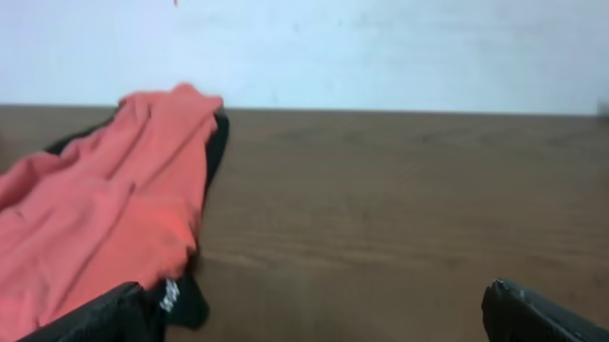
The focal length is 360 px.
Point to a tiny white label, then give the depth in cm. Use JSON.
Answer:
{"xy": [169, 295], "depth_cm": 25.5}

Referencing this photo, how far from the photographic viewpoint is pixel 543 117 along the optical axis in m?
0.599

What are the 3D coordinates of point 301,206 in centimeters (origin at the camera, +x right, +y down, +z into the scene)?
(-0.3, 3.9, 38.8)

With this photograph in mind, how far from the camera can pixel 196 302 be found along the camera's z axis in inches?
10.43

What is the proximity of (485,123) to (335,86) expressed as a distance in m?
0.255

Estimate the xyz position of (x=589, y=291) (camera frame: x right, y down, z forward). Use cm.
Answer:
(24.1, 10.2, 29.1)

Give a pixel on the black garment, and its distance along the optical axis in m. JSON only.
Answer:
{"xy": [191, 303], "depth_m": 0.258}

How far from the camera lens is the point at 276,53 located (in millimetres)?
564

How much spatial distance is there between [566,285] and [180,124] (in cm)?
46.9

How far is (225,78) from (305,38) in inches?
5.71

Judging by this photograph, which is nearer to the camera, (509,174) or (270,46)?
(509,174)

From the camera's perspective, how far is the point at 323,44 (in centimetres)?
55.5

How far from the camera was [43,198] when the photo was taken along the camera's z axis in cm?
35.5

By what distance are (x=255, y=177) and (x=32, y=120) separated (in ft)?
1.300

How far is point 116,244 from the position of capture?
11.90 inches

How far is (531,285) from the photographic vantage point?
298 millimetres

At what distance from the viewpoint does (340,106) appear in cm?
60.9

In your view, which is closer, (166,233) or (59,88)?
(166,233)

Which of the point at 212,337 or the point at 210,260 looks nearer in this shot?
the point at 212,337
